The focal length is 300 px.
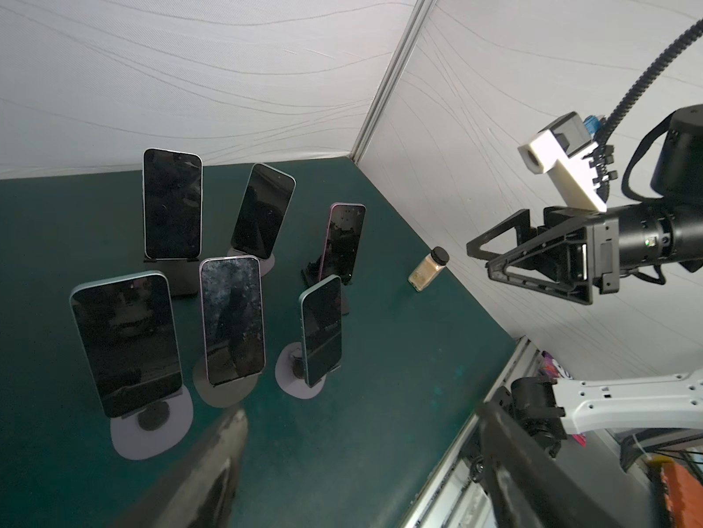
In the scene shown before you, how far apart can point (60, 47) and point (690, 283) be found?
3.603 ft

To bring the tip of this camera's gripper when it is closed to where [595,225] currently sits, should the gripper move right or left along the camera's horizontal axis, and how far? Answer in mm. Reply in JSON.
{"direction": "right", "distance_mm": 191}

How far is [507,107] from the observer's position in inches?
25.69

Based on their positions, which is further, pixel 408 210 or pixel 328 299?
pixel 408 210

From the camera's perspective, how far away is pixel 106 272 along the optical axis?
1.507ft

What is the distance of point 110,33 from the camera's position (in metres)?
0.43

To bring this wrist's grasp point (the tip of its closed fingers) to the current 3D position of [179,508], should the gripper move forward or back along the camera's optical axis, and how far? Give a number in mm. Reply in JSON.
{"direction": "back", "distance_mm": 32}

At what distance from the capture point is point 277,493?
0.39 meters

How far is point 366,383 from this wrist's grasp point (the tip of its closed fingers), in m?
0.45

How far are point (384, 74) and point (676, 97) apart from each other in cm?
62.0

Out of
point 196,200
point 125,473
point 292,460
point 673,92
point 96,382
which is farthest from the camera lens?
point 673,92

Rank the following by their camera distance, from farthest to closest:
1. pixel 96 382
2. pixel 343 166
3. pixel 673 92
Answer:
pixel 343 166 → pixel 673 92 → pixel 96 382

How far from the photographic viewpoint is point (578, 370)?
0.72m

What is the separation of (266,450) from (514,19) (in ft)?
2.84

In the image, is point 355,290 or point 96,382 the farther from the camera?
point 355,290

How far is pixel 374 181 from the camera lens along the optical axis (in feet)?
3.25

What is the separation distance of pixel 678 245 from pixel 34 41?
2.525 feet

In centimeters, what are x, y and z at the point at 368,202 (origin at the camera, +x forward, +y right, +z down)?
(86.4, 5.2, -17.2)

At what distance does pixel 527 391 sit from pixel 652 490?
1.535 feet

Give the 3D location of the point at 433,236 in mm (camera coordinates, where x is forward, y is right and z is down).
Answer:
(890, 251, -80)

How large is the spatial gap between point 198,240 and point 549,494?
1.611 feet

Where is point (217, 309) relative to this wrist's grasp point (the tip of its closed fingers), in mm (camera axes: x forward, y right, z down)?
(273, -165, 4)

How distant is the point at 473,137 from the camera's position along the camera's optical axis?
0.72 m

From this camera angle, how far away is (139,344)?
30.3cm

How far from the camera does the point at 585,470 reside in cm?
59.5

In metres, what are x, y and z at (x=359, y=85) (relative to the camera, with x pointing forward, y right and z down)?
(0.788, 0.022, -0.455)

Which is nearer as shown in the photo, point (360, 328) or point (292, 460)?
point (292, 460)
